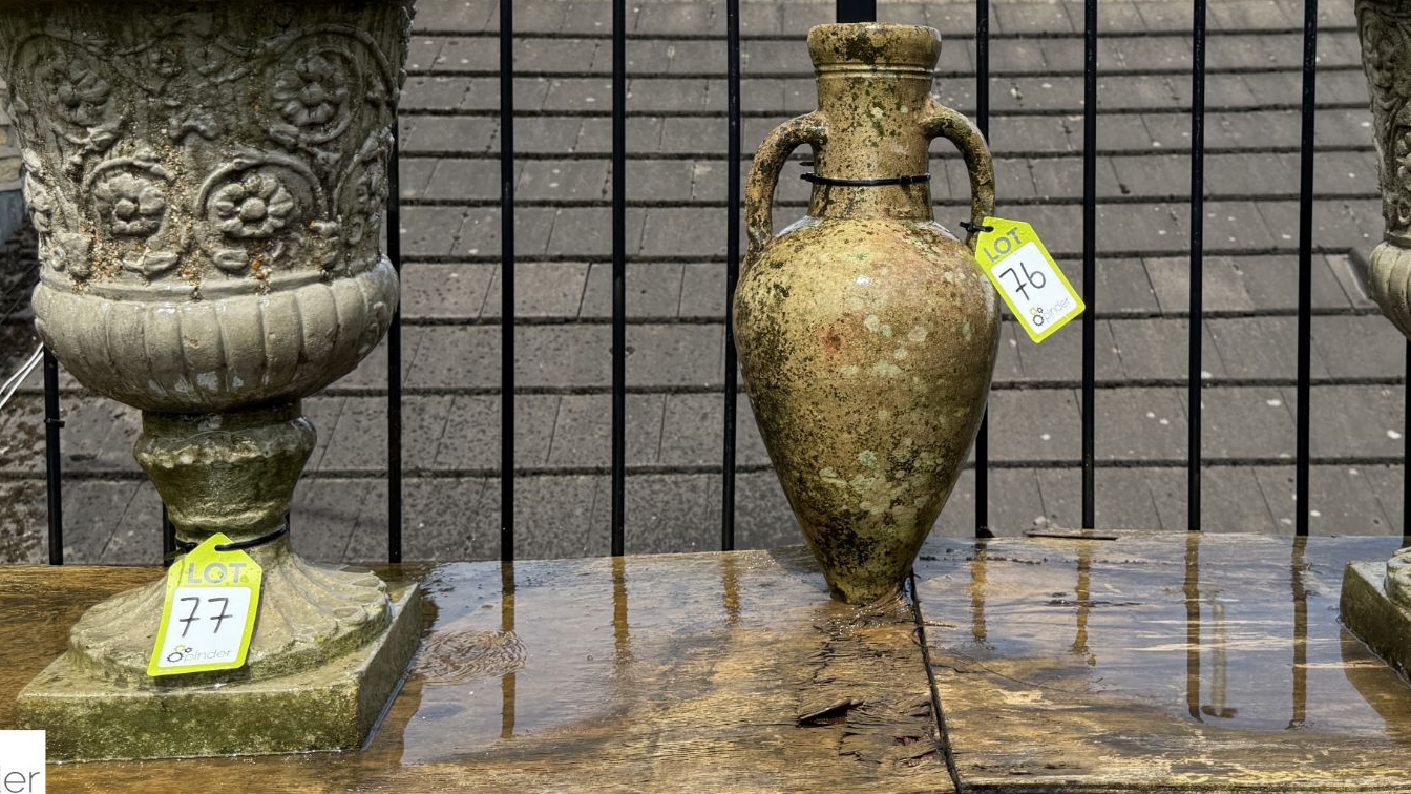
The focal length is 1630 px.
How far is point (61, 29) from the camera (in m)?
1.18
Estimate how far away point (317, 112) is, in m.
1.22
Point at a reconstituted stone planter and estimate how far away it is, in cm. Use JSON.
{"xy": [209, 273], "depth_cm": 119.3}
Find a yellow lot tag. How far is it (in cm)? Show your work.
Location: (207, 612)
Edge pixels: (174, 674), (233, 551)
Span in the image = sqrt((233 - 174)^2 + (674 - 551)^2) = 136 px
Real span: about 10.2 cm
Distance from the camera = focal length * real span / span in the image = 1630 * 10.2 / 136 = 122.2 cm
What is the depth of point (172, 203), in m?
1.19
